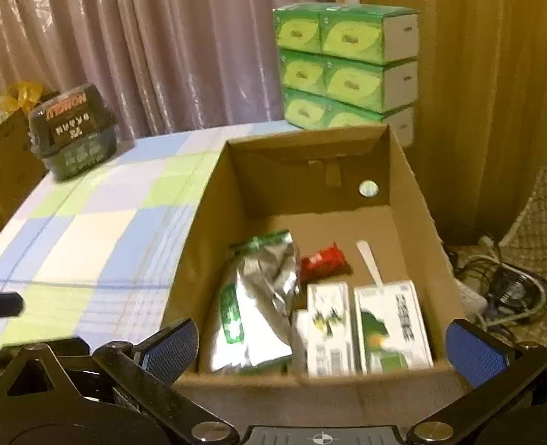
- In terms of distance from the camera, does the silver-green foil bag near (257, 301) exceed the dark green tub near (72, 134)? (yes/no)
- No.
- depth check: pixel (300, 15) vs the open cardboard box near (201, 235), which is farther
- Looks like pixel (300, 15).
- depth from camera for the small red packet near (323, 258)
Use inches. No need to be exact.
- Close to 17 inches.
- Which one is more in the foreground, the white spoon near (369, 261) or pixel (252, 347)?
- That would be pixel (252, 347).
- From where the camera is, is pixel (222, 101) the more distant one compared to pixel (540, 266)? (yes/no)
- Yes.
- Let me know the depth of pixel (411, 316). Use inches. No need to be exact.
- Somewhere near 12 inches.
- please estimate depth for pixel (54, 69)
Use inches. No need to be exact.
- Its depth is about 62 inches.
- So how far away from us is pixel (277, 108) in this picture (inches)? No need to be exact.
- I'd say 67 inches.
